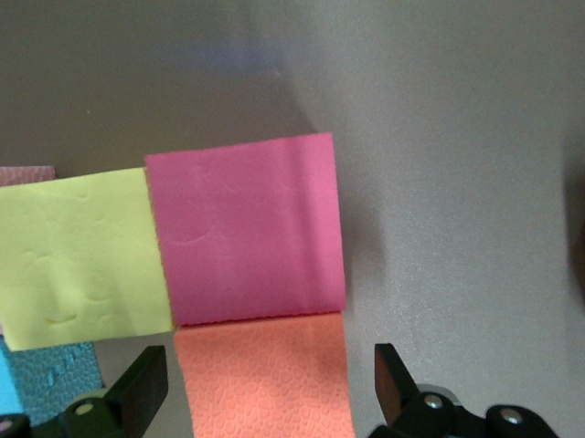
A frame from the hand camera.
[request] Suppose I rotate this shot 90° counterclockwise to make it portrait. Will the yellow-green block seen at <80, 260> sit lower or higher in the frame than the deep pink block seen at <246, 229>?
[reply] Lower
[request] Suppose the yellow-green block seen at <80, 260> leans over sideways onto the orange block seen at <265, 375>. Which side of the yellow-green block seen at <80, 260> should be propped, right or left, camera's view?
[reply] Right
